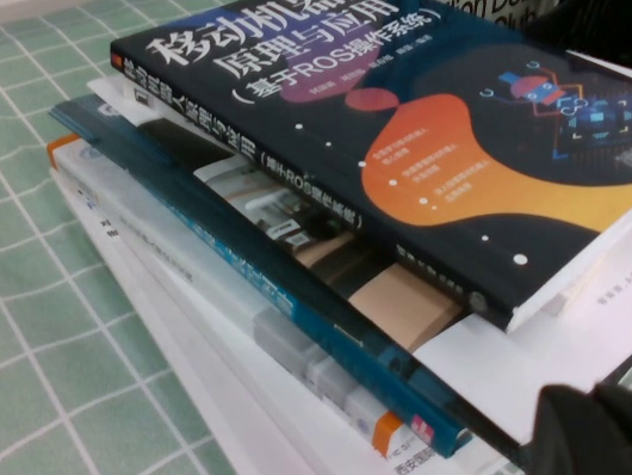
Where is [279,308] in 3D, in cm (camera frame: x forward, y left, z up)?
(30.4, 1.5, -3.0)

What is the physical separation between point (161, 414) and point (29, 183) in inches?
9.17

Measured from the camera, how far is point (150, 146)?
1.184 ft

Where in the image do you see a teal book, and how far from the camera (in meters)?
(266, 265), 0.300 meters

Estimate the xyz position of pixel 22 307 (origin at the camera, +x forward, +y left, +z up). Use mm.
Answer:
(417, 171, -41)

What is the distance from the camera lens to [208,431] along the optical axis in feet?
1.152

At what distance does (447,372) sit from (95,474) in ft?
0.593

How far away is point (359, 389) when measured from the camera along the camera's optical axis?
0.969ft

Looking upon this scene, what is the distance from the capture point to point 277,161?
1.008 ft

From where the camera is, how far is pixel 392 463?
11.51 inches

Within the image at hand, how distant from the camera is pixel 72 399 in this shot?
1.204 ft

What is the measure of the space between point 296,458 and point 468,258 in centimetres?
11.4

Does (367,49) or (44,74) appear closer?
(367,49)

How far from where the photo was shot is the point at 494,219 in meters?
0.279

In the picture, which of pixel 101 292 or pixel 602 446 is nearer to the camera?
pixel 602 446

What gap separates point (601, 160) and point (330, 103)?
120 millimetres

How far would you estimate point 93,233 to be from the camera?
0.420 metres

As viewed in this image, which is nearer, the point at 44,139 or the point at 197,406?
the point at 197,406
